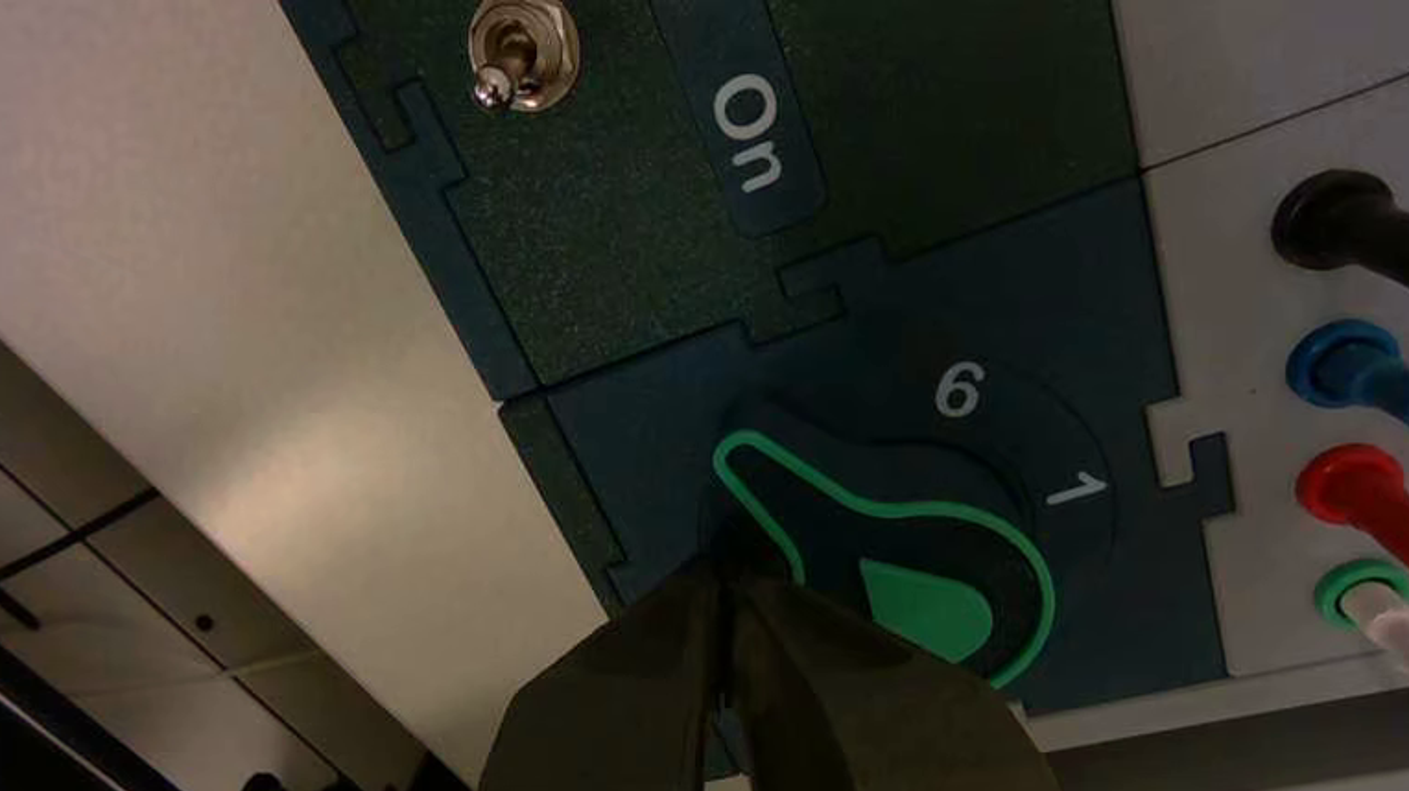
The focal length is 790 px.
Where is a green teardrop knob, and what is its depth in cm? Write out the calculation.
Location: (924, 587)
Edge pixels: (714, 459), (1051, 627)
Apparent span = √((1051 − 714)² + (627 − 459)²) = 377 px
Physical span ≈ 5.9 cm
Depth = focal length × physical span / apparent span = 790 × 5.9 / 377 = 12.4 cm
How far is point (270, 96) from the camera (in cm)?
20.7
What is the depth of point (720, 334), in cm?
13.1
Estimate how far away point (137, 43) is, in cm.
20.6
